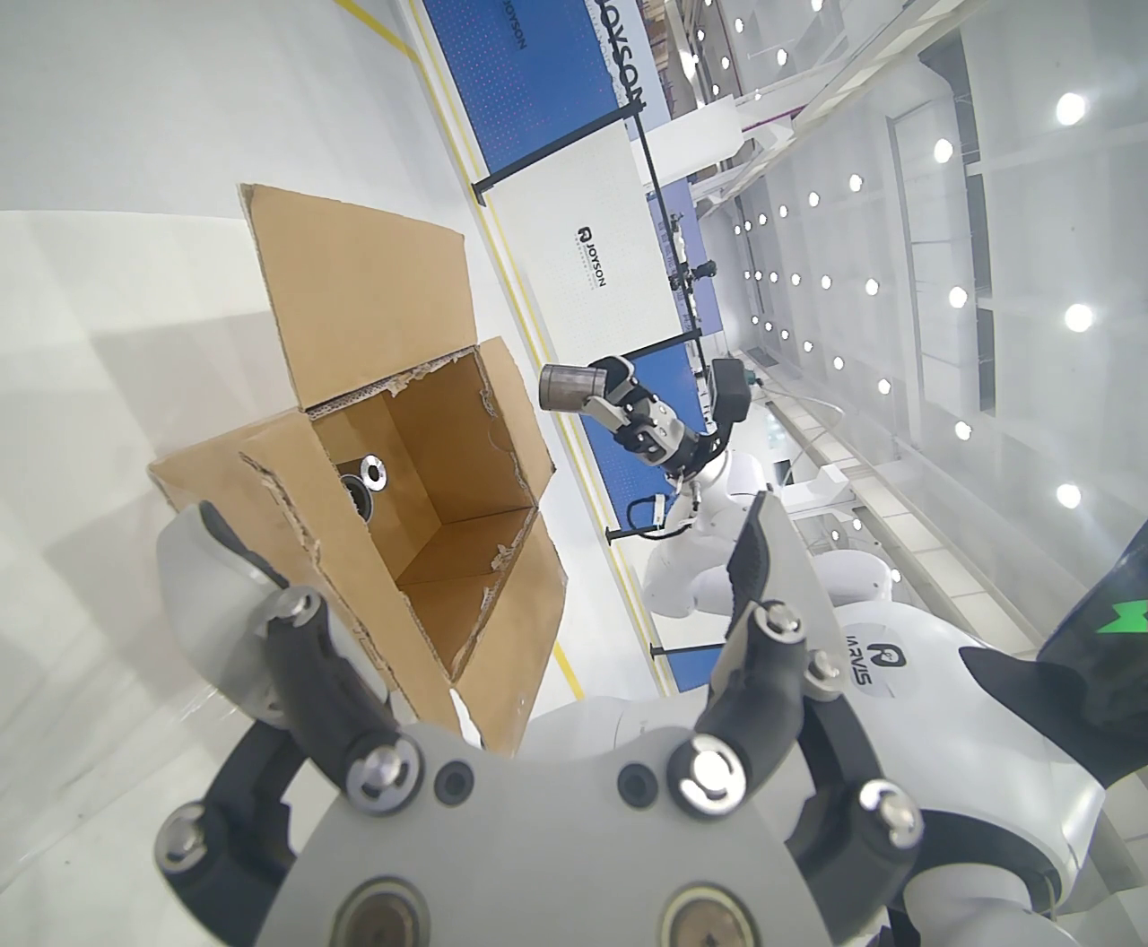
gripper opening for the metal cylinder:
2.7 inches.
